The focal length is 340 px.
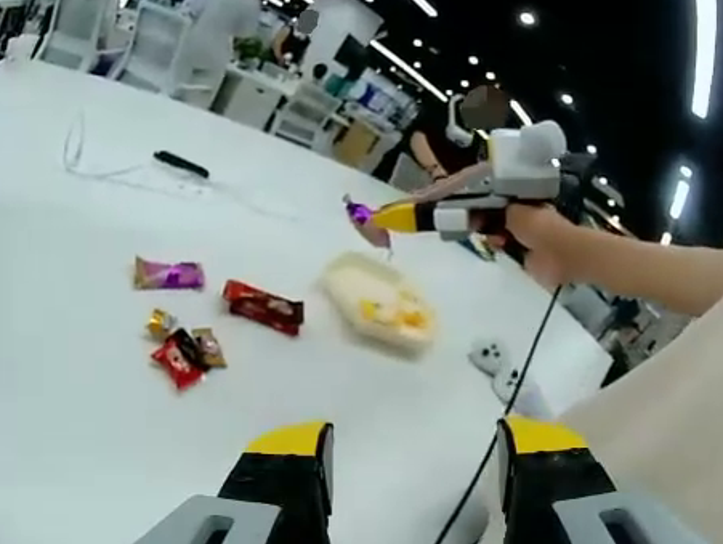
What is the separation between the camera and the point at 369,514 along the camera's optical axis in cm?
23.9

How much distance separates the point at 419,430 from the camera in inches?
14.19

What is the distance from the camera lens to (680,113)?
2.066 meters

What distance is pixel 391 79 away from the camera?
4985 millimetres

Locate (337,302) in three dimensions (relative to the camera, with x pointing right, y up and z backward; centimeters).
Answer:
(-3.5, -4.3, -48.4)

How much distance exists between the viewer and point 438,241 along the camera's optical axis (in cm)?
113.9

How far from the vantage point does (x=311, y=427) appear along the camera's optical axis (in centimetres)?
10.4

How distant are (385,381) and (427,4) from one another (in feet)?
14.723

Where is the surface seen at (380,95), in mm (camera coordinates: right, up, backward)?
(233, 2758, -4828)

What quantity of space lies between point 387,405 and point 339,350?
0.089m

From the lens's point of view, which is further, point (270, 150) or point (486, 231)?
point (270, 150)

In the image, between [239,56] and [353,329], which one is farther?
[239,56]

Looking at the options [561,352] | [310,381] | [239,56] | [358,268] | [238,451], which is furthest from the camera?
[239,56]

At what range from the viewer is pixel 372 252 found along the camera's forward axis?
725 mm

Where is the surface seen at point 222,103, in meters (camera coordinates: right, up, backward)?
(-1.239, 1.404, -2.483)

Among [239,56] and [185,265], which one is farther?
[239,56]

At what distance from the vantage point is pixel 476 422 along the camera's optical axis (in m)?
0.423

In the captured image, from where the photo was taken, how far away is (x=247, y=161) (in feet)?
2.501

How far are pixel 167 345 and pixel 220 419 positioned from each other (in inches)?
3.06

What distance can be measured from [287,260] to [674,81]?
376.2cm

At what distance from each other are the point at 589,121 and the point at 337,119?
3699mm

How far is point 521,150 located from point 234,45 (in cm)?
325.1

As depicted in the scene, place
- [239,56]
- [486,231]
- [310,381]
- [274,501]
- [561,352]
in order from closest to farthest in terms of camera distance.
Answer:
[274,501] → [486,231] → [310,381] → [561,352] → [239,56]
